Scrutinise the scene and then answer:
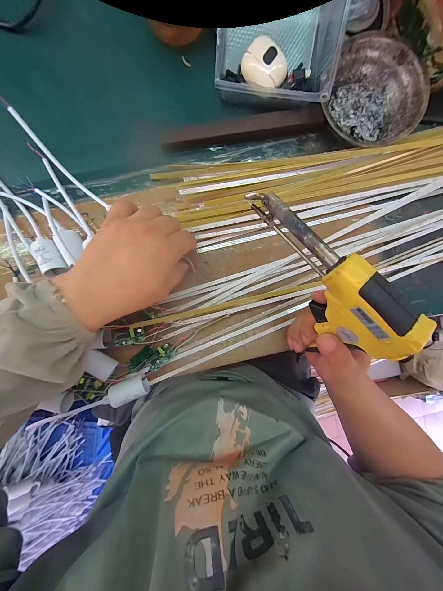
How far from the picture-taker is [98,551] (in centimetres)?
15.5

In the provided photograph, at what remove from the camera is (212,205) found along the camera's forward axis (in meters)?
0.266

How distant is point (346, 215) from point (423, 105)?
138 millimetres

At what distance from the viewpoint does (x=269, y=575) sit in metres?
0.160

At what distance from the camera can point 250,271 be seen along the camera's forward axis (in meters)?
0.284

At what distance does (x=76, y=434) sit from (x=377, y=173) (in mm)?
890

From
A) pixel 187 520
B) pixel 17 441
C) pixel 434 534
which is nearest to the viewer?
pixel 187 520

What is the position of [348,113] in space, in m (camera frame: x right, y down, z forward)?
(0.161, -0.231, 0.256)

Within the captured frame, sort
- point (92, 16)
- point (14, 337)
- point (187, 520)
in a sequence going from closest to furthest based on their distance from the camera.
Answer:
point (14, 337) → point (187, 520) → point (92, 16)

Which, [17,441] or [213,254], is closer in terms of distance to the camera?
[213,254]

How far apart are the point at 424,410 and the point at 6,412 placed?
1770 mm

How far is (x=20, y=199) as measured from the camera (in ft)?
0.860

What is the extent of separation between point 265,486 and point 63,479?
634 millimetres

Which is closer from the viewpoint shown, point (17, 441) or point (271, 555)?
point (271, 555)

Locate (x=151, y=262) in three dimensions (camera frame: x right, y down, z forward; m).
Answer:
(-0.064, -0.030, 0.185)

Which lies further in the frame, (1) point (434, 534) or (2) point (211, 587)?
(1) point (434, 534)

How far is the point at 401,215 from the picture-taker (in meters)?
0.291

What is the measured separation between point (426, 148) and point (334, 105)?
0.128 metres

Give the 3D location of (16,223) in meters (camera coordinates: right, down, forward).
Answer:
(-0.268, -0.094, 0.264)

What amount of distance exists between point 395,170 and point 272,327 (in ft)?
0.841

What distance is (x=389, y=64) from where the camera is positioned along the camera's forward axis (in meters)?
0.254

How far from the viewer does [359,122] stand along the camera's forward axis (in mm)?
254

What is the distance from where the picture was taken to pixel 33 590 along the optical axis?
15.1cm
